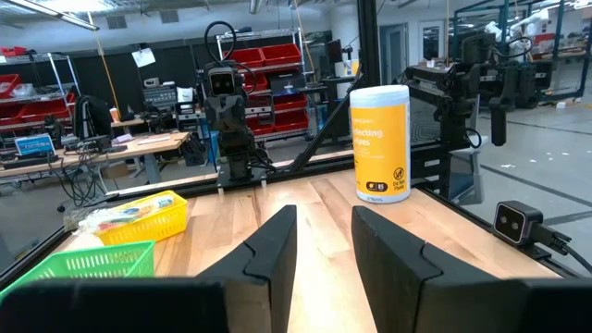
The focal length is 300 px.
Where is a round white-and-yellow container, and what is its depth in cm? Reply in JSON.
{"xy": [379, 103], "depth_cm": 51.0}
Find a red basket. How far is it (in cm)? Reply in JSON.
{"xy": [280, 55], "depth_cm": 404.6}
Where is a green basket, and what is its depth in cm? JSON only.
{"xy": [124, 260], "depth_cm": 42.9}
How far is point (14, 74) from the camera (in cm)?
379.7
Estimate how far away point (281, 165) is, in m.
0.857
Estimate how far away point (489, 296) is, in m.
0.039
